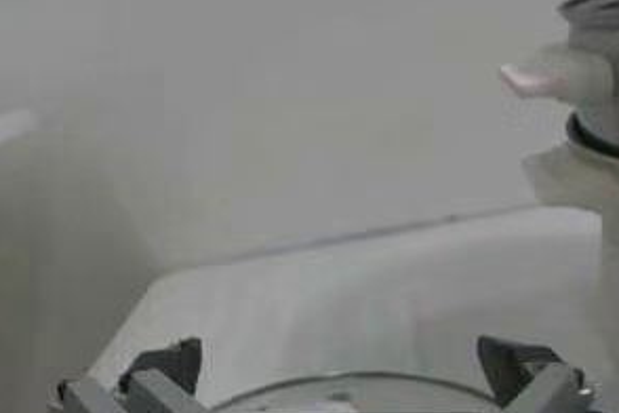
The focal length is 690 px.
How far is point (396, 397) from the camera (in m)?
0.444
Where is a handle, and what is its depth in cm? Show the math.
Pixel: (567, 74)
Edge pixels: (504, 66), (613, 80)
Span in pixels = √((613 − 504)² + (80 − 66)²) = 110 px
True span ≈ 5.9 cm
Distance = focal length × true span / span in pixels = 690 × 5.9 / 110 = 37.0 cm
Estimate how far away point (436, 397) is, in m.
0.435
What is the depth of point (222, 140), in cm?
73.3
